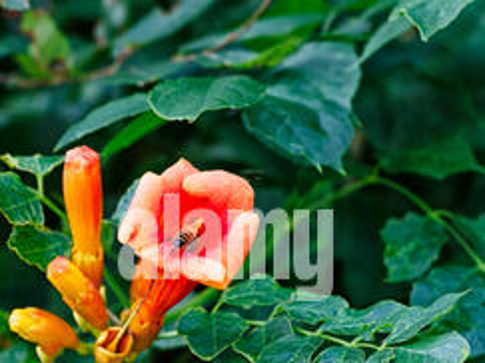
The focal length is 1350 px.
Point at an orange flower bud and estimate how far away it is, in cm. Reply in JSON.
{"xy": [84, 210], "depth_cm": 44.4}
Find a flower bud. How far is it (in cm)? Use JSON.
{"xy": [78, 294], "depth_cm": 44.4}
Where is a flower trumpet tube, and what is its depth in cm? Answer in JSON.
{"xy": [184, 240], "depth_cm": 44.0}
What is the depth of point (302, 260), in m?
0.560
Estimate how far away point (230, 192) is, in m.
0.436
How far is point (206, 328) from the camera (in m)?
0.458
